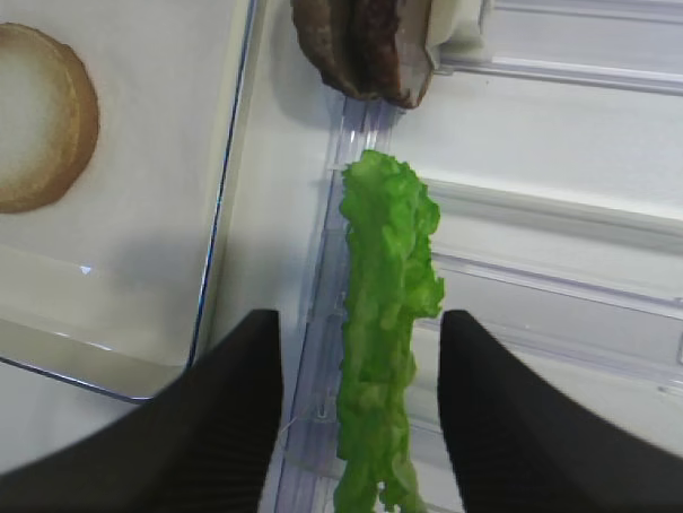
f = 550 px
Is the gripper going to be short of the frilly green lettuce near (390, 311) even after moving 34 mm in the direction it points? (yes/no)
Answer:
No
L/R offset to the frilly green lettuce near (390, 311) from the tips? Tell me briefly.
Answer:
Probably 7 mm to the right.
